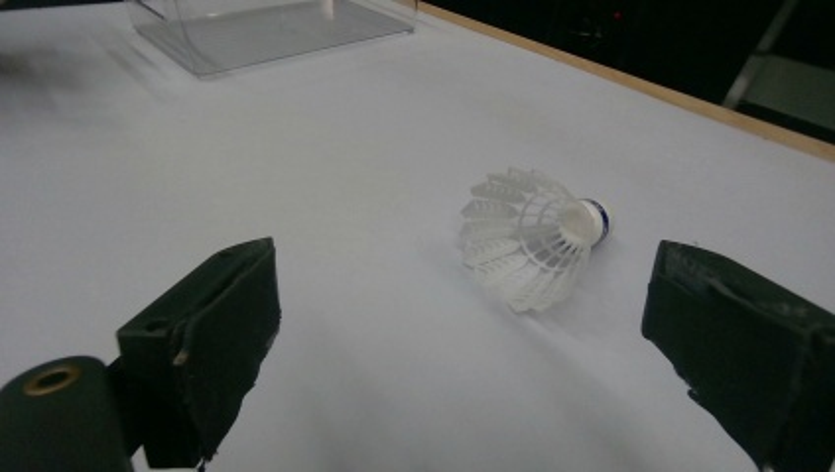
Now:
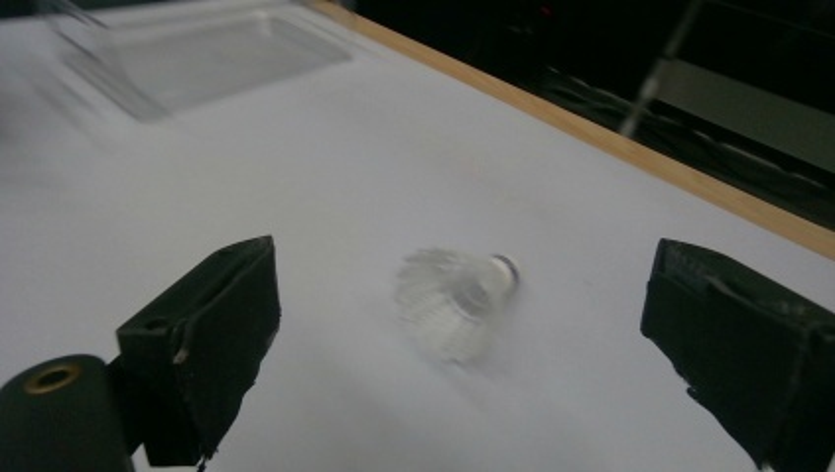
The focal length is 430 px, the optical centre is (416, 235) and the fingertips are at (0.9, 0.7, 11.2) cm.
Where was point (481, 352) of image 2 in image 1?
[562, 304]
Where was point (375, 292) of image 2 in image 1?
[436, 237]
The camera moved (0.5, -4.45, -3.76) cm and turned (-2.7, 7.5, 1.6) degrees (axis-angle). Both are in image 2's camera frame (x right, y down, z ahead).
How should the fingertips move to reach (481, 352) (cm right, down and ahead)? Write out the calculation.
In image 1: (562, 304)
Lens distortion: small
Without the rotation = (562, 304) rotated by (2.7, -7.5, -1.6) degrees = (502, 278)
Parallax in y = 278 - 352 = -74 px
Pixels from centre = 278 - 235 = 43 px
Depth = (focal length * move down - pixels from centre * move ahead) / parallax = (430 * (-4.45) - 43 * (-3.76)) / (-74) = (-1913.5 - (-161.68)) / (-74) = -1751.82 / (-74) = 23.7 cm
Right of the camera = (x - centre x) * depth / focal length = (481 - 416) * 23.7 / 430 = 3.6 cm
Down from the camera = (y - centre y) * depth / focal length = (352 - 235) * 23.7 / 430 = 6.4 cm
From the fingertips = (right, down, depth) - fingertips = (3.6, 6.4, 23.7) - (0.9, 0.7, 11.2) = (2.7, 5.7, 12.5) cm
Is that point where the fingertips would close? no
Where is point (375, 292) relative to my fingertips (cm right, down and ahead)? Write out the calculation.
In image 1: (436, 237)
Lens distortion: small
Without the rotation = (436, 237) rotated by (2.7, -7.5, -1.6) degrees = (379, 217)
Parallax in y = 217 - 292 = -75 px
Pixels from centre = 217 - 235 = -18 px
Depth = (focal length * move down - pixels from centre * move ahead) / parallax = (430 * (-4.45) - (-18) * (-3.76)) / (-75) = (-1913.5 - 67.68) / (-75) = -1981.18 / (-75) = 26.4 cm
Right of the camera = (x - centre x) * depth / focal length = (375 - 416) * 26.4 / 430 = -2.5 cm
Down from the camera = (y - centre y) * depth / focal length = (292 - 235) * 26.4 / 430 = 3.5 cm
From the fingertips = (right, down, depth) - fingertips = (-2.5, 3.5, 26.4) - (0.9, 0.7, 11.2) = (-3.4, 2.8, 15.2) cm
Is that point where the fingertips would close? no
